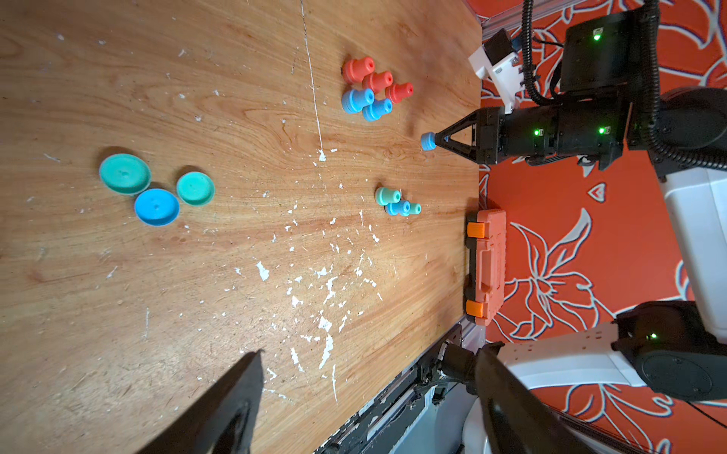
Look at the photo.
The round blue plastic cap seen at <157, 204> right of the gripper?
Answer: No.
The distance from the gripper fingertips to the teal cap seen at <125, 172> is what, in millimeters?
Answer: 207
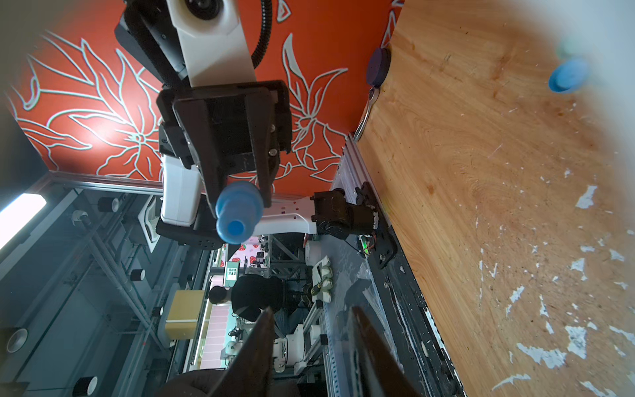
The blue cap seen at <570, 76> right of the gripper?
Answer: Yes.
